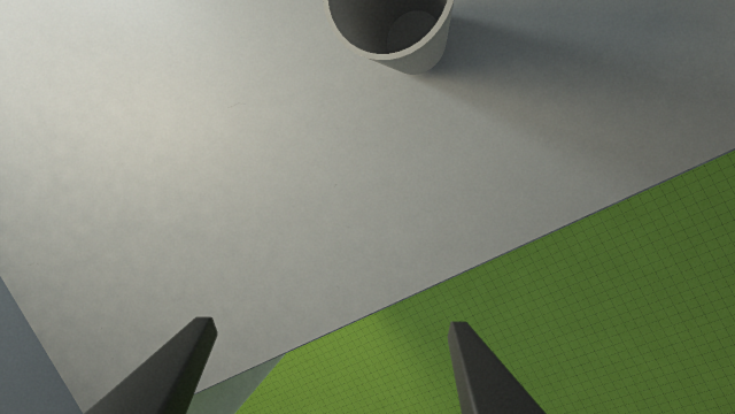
How far does the point at <46, 327> lie from the point of view of this shot? Tell me briefly. It's about 46.7 centimeters away.
Check: the point at <466, 304> nearer than 60 centimeters to camera? no
How far into the scene is the cup located at <393, 30>, counting from the camera? Tell me briefly. Approximately 28.8 centimeters.
is the point at <401, 158> closer than 17 centimeters to the camera no
